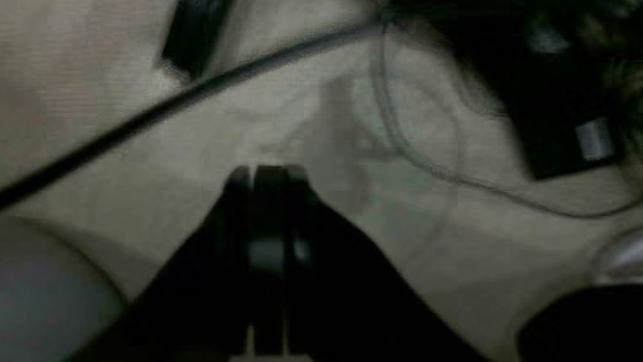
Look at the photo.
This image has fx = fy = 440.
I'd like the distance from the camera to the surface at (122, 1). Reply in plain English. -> 11 inches.
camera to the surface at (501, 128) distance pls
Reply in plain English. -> Roughly 10 inches from the viewpoint.
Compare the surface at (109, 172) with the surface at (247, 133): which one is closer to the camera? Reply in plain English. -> It looks like the surface at (247, 133) is nearer.
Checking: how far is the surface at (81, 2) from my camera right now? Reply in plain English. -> Estimated at 12 inches.
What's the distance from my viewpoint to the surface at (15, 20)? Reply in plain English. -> 12 inches, roughly.
